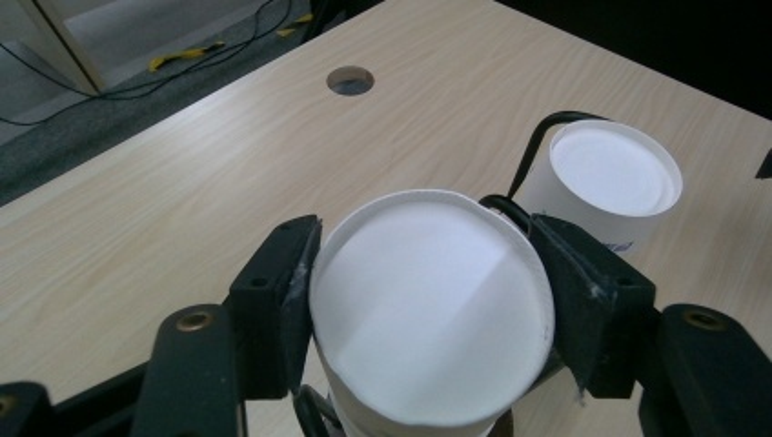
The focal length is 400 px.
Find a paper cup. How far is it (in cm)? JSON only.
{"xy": [432, 315], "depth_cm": 8.1}
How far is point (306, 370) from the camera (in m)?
0.248
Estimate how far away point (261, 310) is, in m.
0.069
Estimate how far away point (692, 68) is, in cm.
75.1
